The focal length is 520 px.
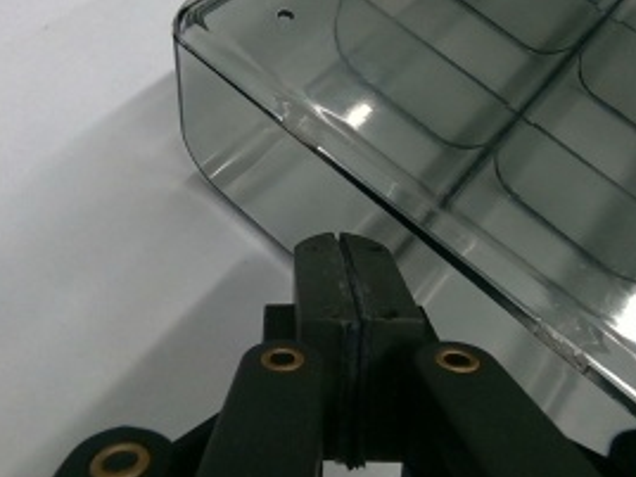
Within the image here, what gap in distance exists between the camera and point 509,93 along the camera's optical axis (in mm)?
177

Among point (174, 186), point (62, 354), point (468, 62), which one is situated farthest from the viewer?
point (468, 62)

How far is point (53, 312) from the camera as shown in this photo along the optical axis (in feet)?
0.390

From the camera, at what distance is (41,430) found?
108 mm

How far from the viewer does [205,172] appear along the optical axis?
0.142 metres

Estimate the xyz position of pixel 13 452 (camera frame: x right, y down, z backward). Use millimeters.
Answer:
(-65, 45, -105)

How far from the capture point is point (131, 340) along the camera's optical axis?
12.0 cm

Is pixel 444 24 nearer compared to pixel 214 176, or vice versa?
pixel 214 176

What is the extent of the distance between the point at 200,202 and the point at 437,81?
0.292 ft

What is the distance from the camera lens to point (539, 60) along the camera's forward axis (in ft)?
0.610

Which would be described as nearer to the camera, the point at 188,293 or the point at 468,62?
the point at 188,293

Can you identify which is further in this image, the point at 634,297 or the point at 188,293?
the point at 634,297

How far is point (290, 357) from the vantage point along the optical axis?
74 millimetres

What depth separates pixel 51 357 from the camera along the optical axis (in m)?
0.115

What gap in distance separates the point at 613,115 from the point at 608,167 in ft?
0.076

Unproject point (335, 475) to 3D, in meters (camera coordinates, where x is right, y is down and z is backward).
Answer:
(0.004, 0.054, -0.116)

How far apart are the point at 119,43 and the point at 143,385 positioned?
105mm

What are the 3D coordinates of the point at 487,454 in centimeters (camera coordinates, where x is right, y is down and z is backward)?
(1.8, 2.3, -5.5)

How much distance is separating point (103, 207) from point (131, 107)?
0.110ft

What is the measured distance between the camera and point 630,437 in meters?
0.061

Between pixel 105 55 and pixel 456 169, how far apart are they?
112 millimetres

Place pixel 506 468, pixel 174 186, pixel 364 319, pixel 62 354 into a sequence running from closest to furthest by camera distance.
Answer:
pixel 506 468, pixel 364 319, pixel 62 354, pixel 174 186
